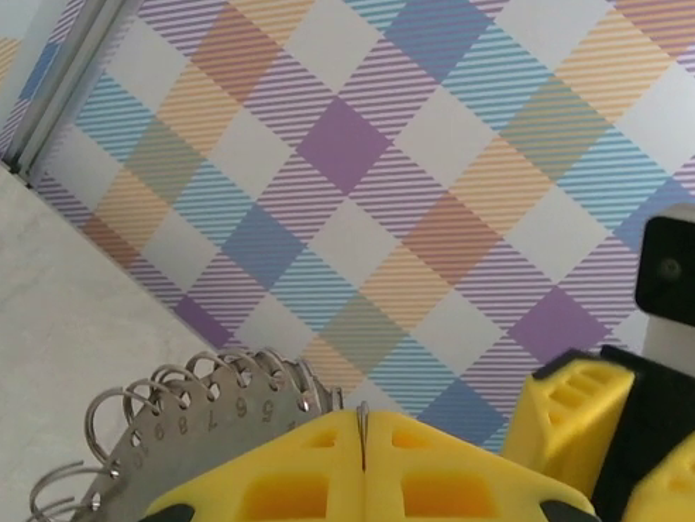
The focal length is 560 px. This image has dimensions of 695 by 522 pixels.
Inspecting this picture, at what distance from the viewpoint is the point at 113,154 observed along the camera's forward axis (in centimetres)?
75.5

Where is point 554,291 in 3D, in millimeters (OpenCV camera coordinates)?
(253, 37, 671)

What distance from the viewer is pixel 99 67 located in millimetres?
714

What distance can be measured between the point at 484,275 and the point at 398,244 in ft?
0.37

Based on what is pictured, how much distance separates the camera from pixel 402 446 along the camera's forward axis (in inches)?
3.17

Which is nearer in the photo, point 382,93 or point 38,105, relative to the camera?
point 382,93

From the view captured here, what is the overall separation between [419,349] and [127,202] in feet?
1.47

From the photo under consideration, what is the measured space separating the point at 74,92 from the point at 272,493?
781 mm

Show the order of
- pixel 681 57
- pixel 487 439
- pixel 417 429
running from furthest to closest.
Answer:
pixel 487 439 > pixel 681 57 > pixel 417 429

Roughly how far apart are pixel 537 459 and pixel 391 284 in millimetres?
555

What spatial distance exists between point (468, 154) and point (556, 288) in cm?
19.5

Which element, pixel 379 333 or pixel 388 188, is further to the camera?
pixel 379 333

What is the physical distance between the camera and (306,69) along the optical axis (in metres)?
0.66

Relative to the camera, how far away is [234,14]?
659 millimetres

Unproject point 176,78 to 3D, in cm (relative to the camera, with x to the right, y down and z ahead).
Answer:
(-21.8, -23.4, 70.1)

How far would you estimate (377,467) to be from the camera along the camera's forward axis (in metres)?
0.07

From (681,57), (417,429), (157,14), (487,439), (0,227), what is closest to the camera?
(417,429)

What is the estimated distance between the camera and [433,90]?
633 mm

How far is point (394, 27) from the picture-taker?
62.2 centimetres

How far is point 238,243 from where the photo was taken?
29.52 inches

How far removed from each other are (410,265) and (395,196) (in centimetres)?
9.1

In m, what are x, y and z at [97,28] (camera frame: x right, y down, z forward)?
(-0.310, -0.288, 0.677)

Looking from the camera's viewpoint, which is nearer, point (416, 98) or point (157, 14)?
point (416, 98)
